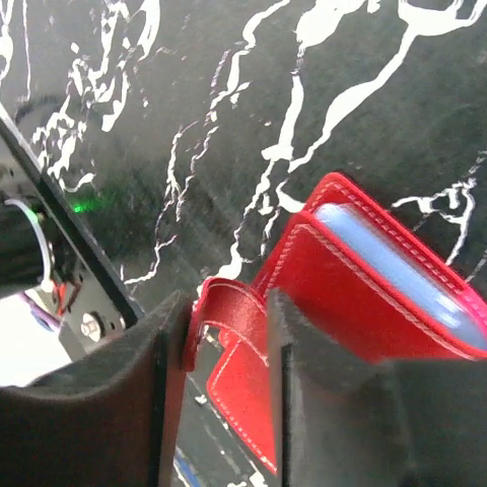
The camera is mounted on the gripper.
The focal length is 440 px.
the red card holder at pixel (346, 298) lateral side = Right
